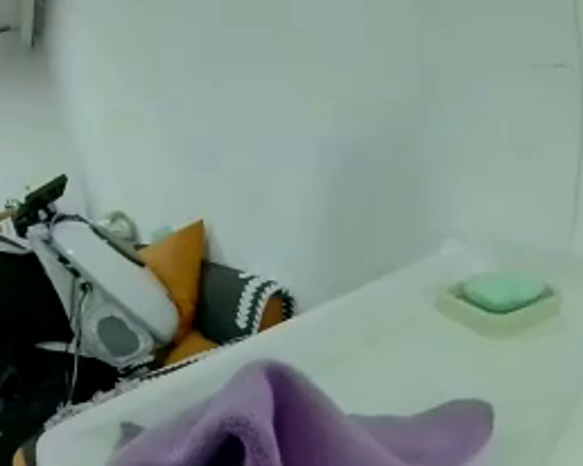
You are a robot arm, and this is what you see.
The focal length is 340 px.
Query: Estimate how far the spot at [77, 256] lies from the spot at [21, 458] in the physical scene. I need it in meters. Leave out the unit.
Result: 0.454
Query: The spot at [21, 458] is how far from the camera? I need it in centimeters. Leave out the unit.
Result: 41.2
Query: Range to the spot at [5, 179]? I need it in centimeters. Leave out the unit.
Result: 267.1
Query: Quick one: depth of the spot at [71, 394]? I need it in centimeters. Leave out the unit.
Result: 63.8
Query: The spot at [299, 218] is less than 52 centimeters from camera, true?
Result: Nope
